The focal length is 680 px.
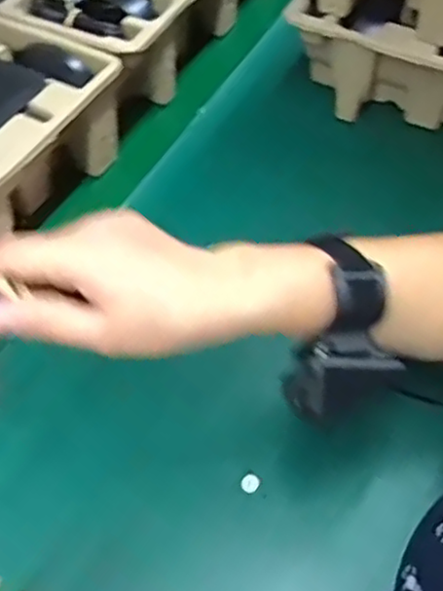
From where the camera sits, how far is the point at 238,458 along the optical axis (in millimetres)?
468

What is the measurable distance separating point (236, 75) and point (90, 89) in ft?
0.604

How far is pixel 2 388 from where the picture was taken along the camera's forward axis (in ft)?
1.594

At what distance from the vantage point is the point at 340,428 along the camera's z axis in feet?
1.496

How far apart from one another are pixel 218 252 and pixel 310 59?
360 mm

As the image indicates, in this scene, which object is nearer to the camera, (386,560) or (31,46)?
(386,560)

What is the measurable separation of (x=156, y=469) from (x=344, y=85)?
1.205 feet

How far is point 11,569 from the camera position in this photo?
45.7 cm

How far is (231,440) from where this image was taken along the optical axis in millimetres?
471

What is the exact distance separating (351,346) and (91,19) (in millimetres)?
379

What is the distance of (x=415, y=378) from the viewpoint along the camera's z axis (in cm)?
43.9

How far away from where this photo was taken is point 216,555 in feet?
1.505

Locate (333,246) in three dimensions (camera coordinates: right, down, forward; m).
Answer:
(0.063, -0.029, 0.379)

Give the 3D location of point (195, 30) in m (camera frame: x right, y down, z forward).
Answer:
(-0.029, -0.290, 0.713)

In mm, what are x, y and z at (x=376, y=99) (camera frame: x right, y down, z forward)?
(151, -191, 638)

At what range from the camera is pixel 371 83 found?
61.0cm

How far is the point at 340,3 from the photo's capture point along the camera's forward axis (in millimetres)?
541

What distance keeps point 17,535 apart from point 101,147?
309 millimetres

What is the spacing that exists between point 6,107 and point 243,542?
1.162ft
